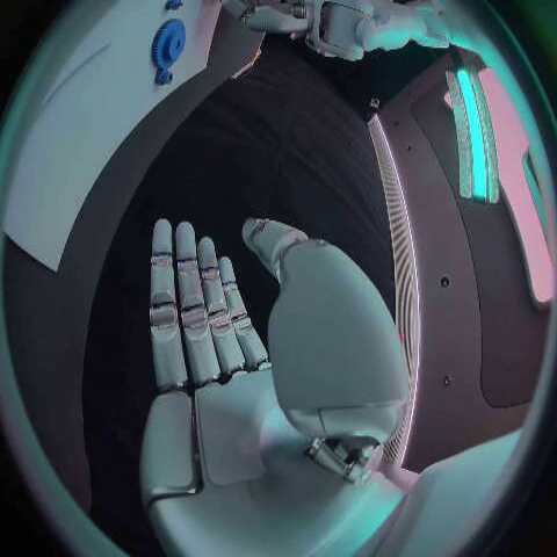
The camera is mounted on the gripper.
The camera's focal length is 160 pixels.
<question>camera to the spot at (x=310, y=189) distance pls
I need it in millimeters. A rough figure will do. Leave out the unit.</question>
<answer>877</answer>
<question>I want to know how far the spot at (x=310, y=189) is from the spot at (x=154, y=139). I need it in millimeters. A rough figure will do. Leave out the unit.</question>
<answer>846</answer>
<question>How much larger is the depth of the spot at (x=305, y=209) than that of the spot at (x=154, y=139)? I need it in millimeters. A rough figure will do. Leave out the unit.</question>
<answer>646</answer>
<question>Give the depth of the spot at (x=284, y=192) relative to the camera. I need it in millimeters. A rough figure will do. Leave out the unit.</question>
<answer>795</answer>
<question>For this image, determine the depth of the spot at (x=344, y=135). I need it in millimeters. A rough figure will do. Leave out the unit.</question>
<answer>1249</answer>
